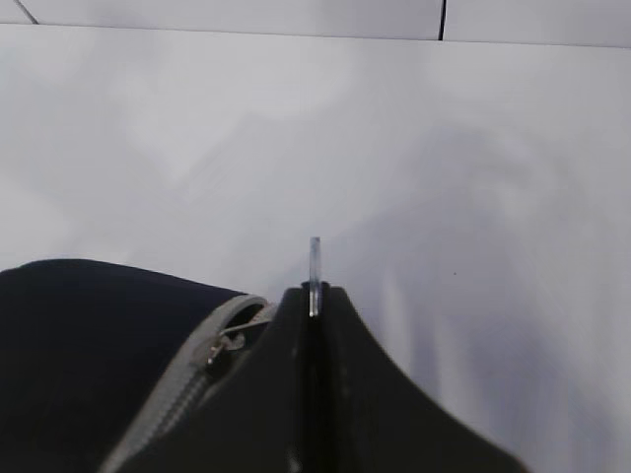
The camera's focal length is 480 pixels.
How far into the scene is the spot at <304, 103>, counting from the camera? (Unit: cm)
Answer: Depth: 38.8 centimeters.
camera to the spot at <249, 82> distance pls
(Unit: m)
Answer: Depth: 0.403 meters.
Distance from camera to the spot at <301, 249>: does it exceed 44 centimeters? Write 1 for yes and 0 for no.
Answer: 0
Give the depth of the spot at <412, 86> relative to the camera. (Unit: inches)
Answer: Roughly 15.0 inches.
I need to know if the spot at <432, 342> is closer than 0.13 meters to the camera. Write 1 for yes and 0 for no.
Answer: 0
